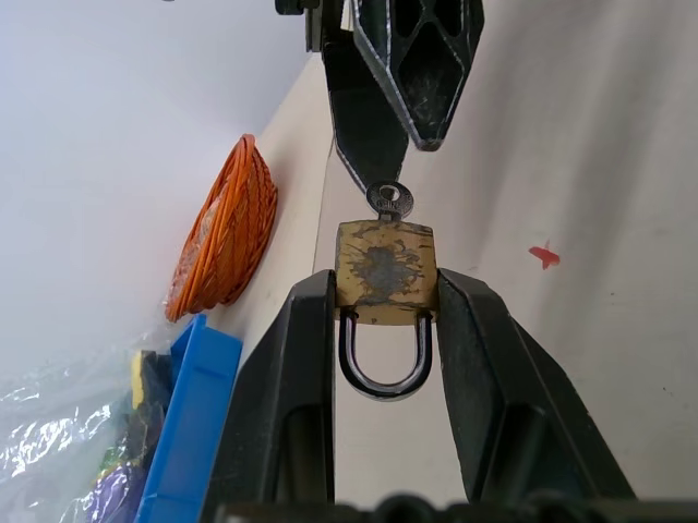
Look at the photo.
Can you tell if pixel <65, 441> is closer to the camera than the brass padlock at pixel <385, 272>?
no
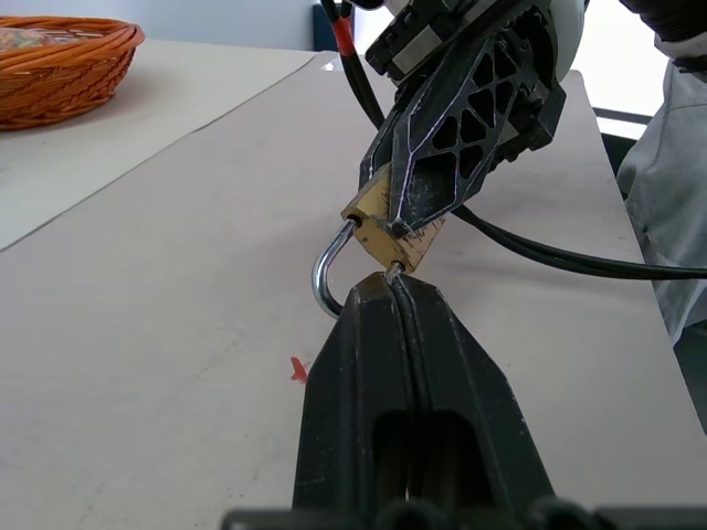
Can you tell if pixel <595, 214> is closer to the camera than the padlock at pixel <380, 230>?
no
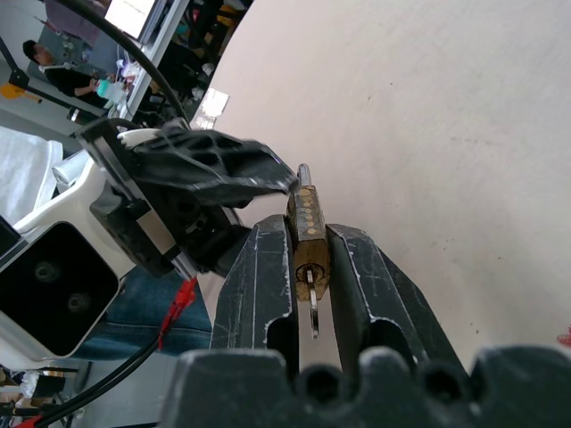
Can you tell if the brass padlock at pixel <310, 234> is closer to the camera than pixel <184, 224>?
yes
